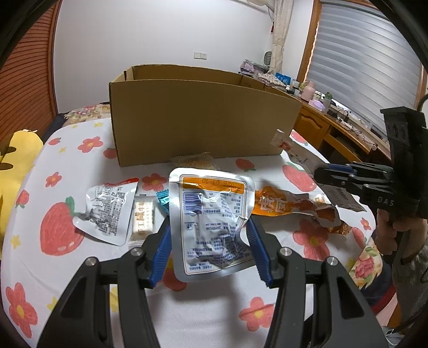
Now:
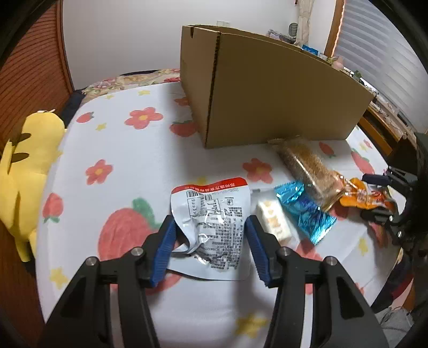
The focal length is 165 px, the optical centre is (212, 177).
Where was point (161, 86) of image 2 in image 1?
hidden
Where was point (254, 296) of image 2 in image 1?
hidden
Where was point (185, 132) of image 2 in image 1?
[112, 155]
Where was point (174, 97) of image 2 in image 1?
hidden
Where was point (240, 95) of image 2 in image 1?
[132, 124]
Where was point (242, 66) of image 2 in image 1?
[127, 103]
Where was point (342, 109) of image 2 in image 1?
[255, 122]
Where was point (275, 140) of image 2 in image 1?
[178, 158]
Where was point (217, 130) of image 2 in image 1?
[124, 152]
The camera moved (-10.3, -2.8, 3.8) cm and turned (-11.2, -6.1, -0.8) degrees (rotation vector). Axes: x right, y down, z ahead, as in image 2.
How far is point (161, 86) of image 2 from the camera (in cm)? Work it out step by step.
Same point in image 1: hidden, so can't triangulate
Depth by eye ≈ 27.5 cm
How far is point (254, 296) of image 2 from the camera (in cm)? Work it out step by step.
Same point in image 1: hidden, so can't triangulate
Depth by eye ≈ 9.6 cm
